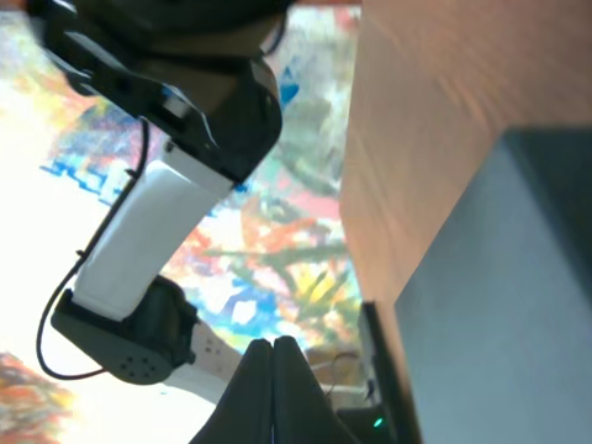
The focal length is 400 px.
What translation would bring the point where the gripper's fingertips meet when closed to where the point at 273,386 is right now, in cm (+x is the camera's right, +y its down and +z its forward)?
(0.3, -0.3, -1.8)

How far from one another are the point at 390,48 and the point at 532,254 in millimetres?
493

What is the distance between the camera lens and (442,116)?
0.413m

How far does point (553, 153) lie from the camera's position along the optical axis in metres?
0.167

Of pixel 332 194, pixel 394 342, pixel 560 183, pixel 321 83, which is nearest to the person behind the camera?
pixel 560 183

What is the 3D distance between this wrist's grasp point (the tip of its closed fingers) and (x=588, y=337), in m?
0.103

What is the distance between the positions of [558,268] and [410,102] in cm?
39.6

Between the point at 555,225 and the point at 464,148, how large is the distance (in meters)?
0.239

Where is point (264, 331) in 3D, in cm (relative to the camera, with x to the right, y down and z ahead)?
(-13.9, 47.3, 173.3)

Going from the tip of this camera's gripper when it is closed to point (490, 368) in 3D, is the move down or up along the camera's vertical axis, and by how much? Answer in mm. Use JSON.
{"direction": "down", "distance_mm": 32}

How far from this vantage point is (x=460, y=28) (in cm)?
37.3

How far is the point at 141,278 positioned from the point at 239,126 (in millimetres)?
163

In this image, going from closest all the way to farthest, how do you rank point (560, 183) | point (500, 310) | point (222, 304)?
1. point (560, 183)
2. point (500, 310)
3. point (222, 304)

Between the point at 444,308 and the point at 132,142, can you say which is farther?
the point at 132,142

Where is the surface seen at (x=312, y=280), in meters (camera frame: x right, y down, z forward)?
(0.061, 0.226, 1.556)

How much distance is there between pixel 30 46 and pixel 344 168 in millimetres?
846

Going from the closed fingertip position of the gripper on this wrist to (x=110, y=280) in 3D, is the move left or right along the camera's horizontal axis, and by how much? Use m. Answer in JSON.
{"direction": "left", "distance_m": 0.149}

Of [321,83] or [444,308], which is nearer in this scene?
[444,308]

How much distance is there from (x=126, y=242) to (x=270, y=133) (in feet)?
0.478

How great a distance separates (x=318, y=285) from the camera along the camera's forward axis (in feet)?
5.159

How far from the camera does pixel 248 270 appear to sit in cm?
150.5

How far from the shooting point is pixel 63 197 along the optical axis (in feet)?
3.993

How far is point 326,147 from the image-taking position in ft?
3.930

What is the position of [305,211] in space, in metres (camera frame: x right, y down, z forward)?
(0.028, -0.035, 1.346)

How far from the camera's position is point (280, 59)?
1.038 meters

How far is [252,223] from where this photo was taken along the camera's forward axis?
1.365 m
